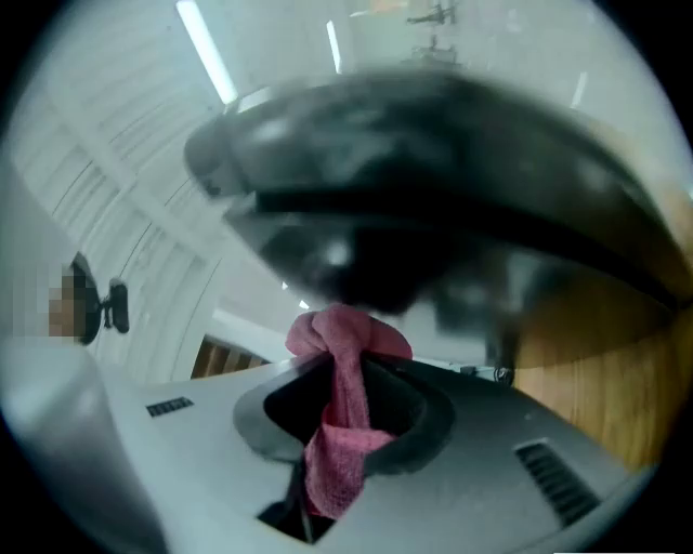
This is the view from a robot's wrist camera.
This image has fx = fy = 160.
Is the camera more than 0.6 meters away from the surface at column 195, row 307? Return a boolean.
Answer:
True
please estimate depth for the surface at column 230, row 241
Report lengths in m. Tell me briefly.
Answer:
The surface at column 230, row 241 sits about 1.45 meters away.
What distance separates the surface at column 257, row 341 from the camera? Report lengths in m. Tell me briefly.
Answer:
Somewhere near 1.15 meters.
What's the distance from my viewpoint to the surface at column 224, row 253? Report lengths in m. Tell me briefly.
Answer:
It's 1.41 meters away.
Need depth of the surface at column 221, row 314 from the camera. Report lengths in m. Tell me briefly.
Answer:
Depth: 1.33 meters.
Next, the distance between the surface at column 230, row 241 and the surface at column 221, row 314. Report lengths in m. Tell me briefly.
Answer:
Somewhere around 0.72 meters.
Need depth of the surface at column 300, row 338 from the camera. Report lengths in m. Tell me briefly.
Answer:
It's about 0.12 meters away.
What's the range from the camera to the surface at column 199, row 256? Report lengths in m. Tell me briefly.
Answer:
Around 1.37 meters.
